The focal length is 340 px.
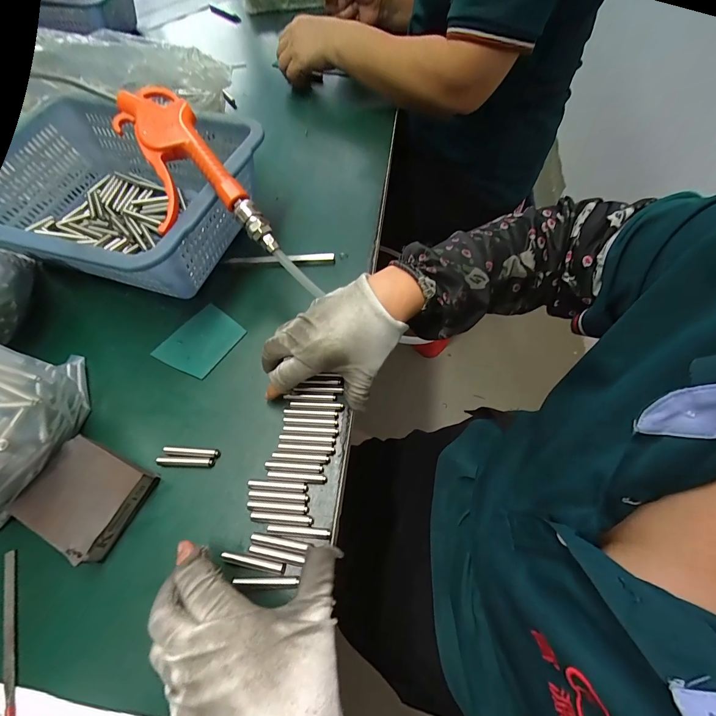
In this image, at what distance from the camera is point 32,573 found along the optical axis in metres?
0.264

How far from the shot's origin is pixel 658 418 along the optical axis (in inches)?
6.51

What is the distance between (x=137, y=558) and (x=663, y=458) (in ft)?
1.160

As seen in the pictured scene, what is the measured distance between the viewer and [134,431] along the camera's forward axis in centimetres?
32.2

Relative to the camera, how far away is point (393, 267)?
0.281 meters

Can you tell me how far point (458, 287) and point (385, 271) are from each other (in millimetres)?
61

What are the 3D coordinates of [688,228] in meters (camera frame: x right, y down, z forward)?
(0.204, -0.080, 0.211)

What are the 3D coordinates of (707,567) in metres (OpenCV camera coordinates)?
(0.153, 0.092, 0.150)

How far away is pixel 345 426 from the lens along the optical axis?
304 mm

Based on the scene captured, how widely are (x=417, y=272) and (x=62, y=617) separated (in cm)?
36.7

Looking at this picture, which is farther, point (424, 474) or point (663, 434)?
point (424, 474)

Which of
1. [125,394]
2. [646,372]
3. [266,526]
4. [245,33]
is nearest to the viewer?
[646,372]

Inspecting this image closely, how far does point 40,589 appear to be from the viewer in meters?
0.259

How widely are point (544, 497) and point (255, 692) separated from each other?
205 mm

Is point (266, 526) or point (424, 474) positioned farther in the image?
point (424, 474)

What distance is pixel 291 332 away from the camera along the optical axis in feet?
0.943

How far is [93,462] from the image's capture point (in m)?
0.279

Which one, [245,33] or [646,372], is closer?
[646,372]

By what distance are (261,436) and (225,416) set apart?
44 millimetres

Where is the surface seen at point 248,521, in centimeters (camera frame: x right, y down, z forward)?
(-8.6, 12.8, 26.8)

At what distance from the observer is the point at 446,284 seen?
0.260 meters

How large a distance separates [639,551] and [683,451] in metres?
0.059

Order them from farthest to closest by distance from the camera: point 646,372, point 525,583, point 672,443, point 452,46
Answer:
point 452,46 > point 525,583 > point 646,372 > point 672,443
